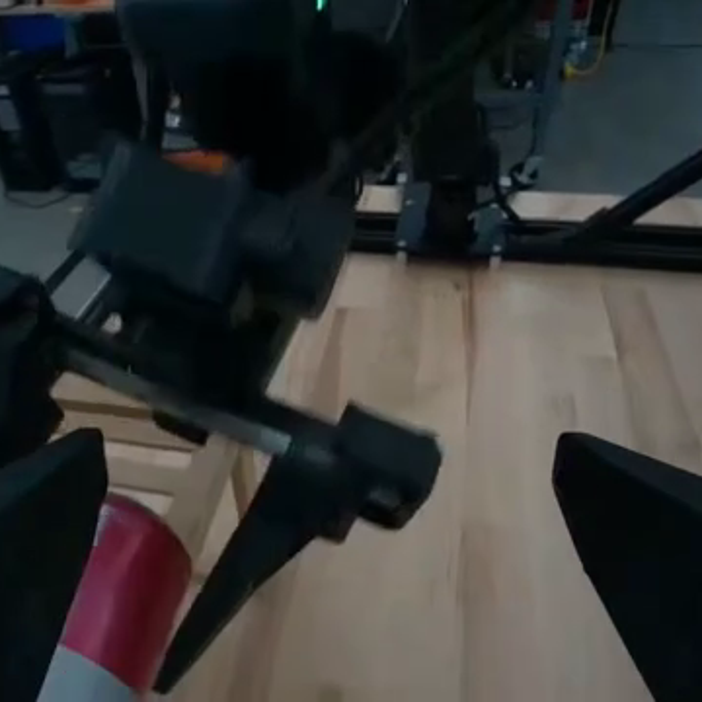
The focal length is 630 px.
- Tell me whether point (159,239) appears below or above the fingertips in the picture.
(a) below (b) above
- b
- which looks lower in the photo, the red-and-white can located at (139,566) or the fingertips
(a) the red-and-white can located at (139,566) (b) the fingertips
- a
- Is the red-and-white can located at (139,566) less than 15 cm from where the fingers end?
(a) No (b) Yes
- b
